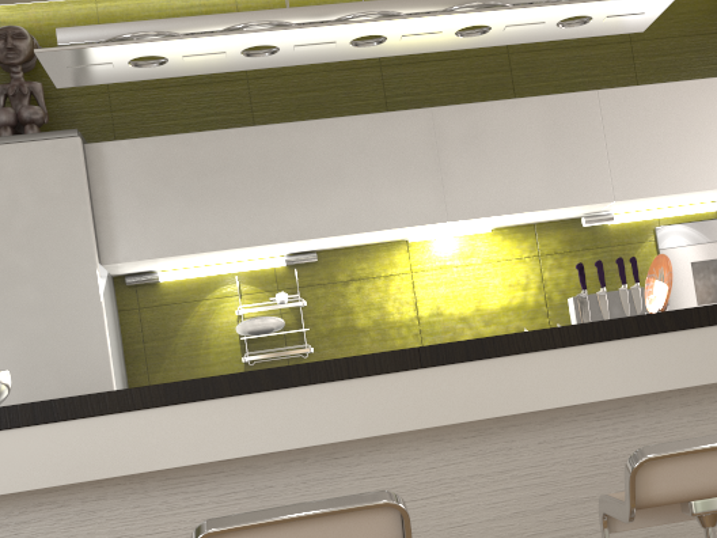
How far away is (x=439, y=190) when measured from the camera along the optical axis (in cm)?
445

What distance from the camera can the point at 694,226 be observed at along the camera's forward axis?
484 centimetres

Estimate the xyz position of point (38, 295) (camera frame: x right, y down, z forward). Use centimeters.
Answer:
(-106, 9, 416)

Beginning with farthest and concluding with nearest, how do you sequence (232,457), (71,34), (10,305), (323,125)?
1. (323,125)
2. (10,305)
3. (71,34)
4. (232,457)

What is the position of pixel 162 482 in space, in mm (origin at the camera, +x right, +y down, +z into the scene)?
(-479, 526, 2999)

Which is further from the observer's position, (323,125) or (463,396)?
(323,125)

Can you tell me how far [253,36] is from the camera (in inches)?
124

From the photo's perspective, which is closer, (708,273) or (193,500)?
(193,500)

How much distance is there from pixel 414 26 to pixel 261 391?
1078 mm

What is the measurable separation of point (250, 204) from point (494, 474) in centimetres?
169

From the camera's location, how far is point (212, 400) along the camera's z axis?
9.28 ft

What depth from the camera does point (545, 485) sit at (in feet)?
10.1

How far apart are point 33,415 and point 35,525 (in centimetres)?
34

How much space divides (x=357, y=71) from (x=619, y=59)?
1.08 meters

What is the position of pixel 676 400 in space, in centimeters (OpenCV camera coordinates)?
(84, 35, 312)

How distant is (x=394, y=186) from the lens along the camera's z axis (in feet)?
14.6

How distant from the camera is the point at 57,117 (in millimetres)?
4711

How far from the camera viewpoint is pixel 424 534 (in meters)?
3.03

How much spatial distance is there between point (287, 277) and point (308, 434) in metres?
1.91

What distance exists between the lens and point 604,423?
10.2ft

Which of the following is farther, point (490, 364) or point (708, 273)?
point (708, 273)

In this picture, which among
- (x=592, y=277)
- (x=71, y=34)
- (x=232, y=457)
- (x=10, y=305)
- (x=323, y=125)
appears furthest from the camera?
(x=592, y=277)

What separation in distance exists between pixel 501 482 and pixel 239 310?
5.83 feet
